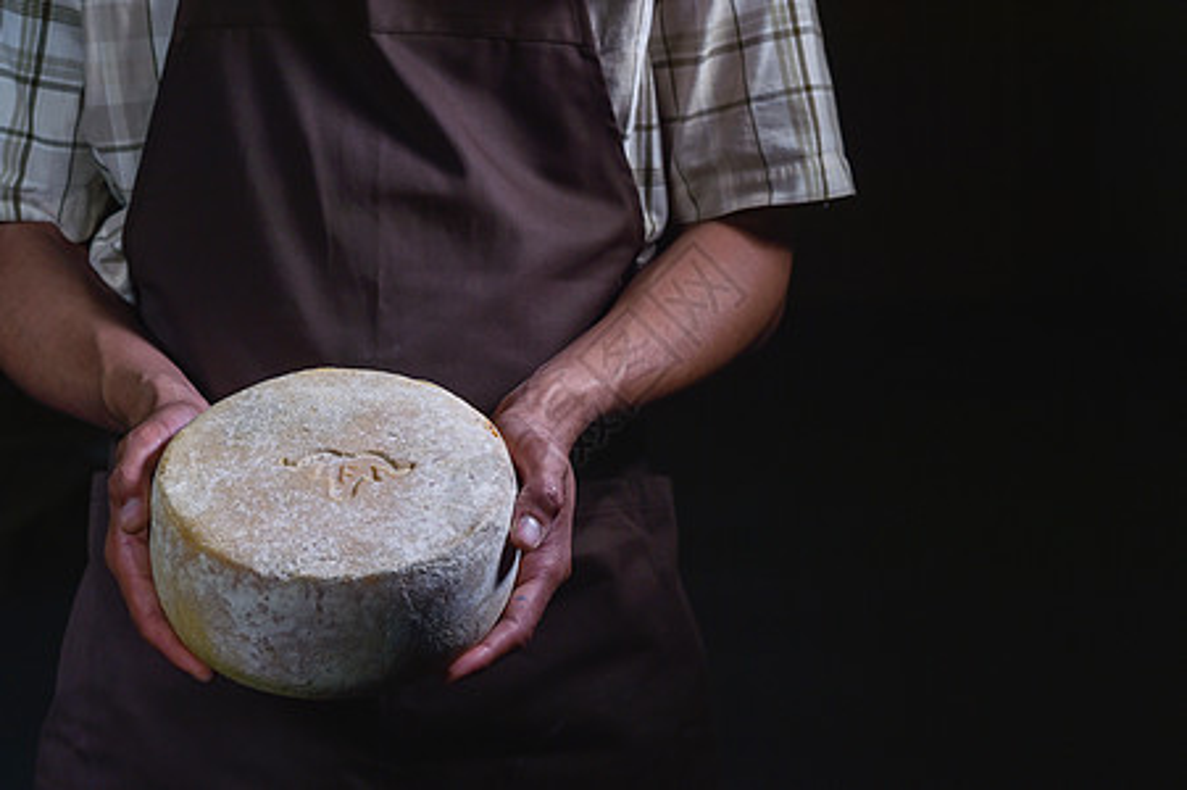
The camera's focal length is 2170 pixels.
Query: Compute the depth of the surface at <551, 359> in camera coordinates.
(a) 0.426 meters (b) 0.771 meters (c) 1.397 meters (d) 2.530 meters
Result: c
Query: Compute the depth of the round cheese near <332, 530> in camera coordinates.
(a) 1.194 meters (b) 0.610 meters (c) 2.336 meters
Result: a
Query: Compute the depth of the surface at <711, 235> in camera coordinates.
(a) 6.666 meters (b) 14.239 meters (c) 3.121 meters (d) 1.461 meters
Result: d
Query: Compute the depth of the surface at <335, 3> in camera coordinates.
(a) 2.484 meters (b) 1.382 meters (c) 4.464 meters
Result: b
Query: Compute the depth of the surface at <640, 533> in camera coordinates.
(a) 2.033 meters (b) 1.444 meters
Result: b
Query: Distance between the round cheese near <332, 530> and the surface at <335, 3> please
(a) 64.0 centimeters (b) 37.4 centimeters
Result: b
